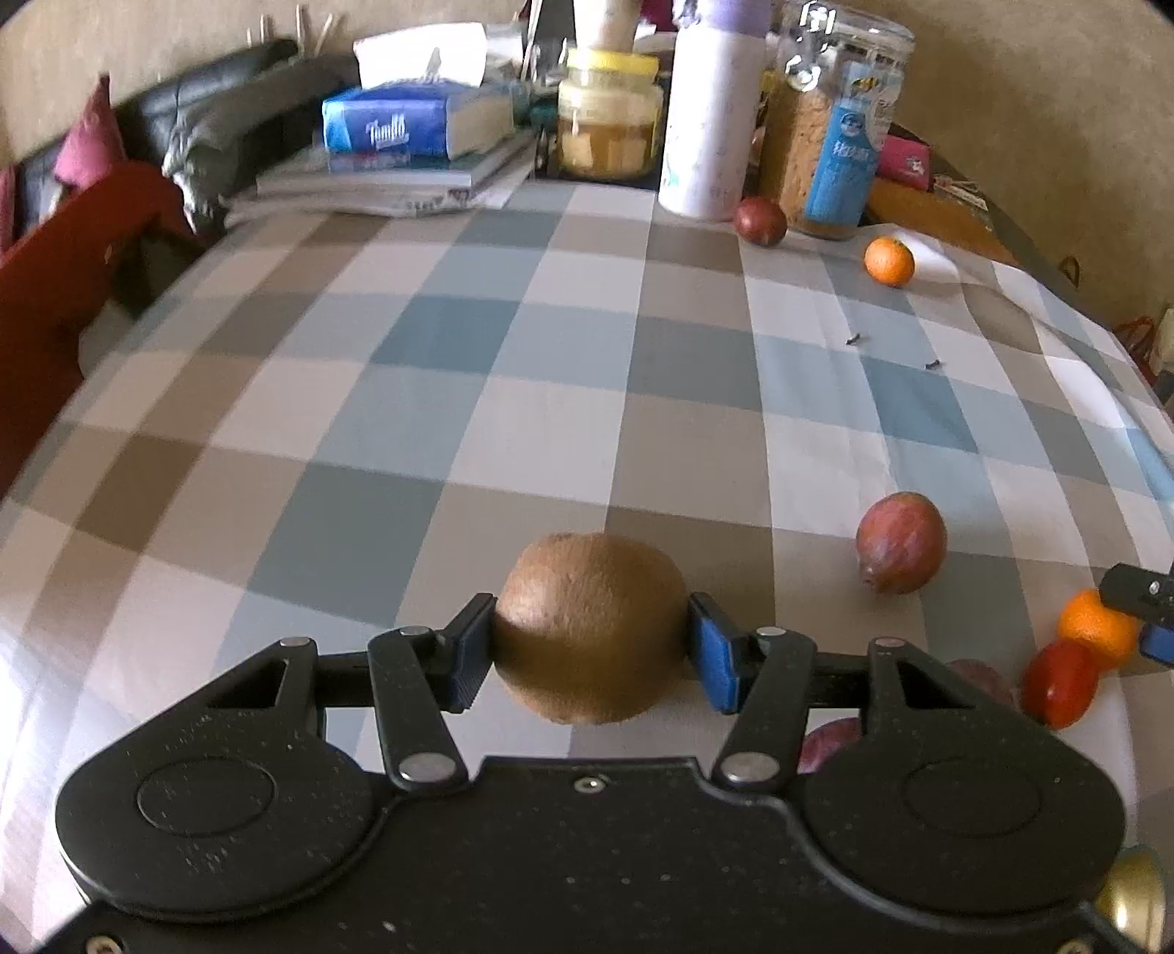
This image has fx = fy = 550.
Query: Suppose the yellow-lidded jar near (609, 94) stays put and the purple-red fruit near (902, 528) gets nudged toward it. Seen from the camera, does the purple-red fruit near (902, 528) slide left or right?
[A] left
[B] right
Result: [A] left
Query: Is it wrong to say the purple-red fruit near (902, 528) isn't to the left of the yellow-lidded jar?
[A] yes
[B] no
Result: [B] no
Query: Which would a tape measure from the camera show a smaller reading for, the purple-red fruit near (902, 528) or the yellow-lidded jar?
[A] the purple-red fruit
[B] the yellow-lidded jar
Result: [A] the purple-red fruit
